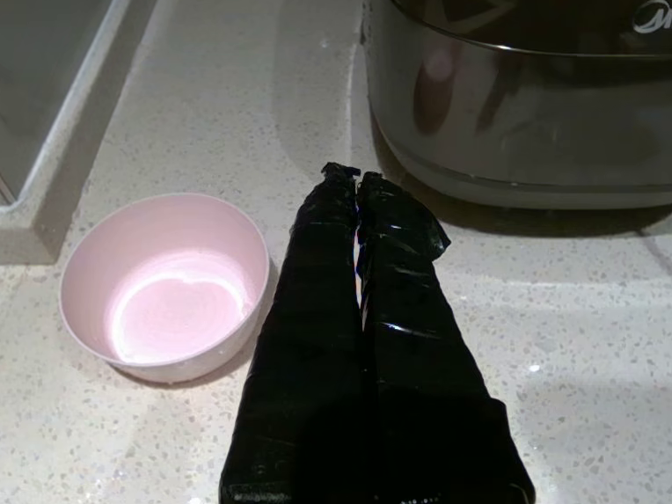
width of the pink bowl near (164,281) in scene (metres) = 0.114
range to the pink bowl near (164,281) (metres) = 0.368
